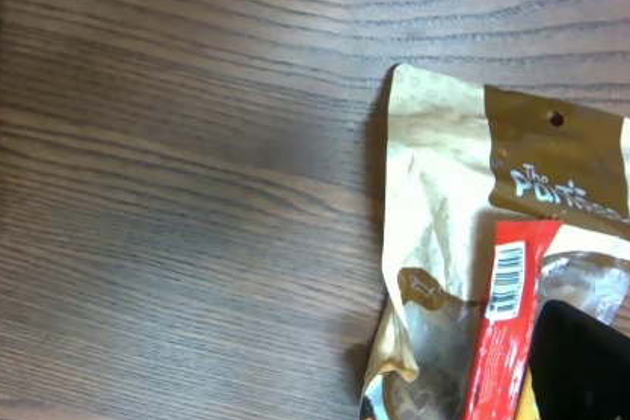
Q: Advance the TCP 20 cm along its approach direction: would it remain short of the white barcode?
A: No
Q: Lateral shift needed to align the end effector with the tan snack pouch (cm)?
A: Approximately 11.3 cm right.
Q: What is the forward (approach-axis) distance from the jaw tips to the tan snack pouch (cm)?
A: 12.2 cm from the fingertips.
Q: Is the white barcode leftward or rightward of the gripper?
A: That's right.
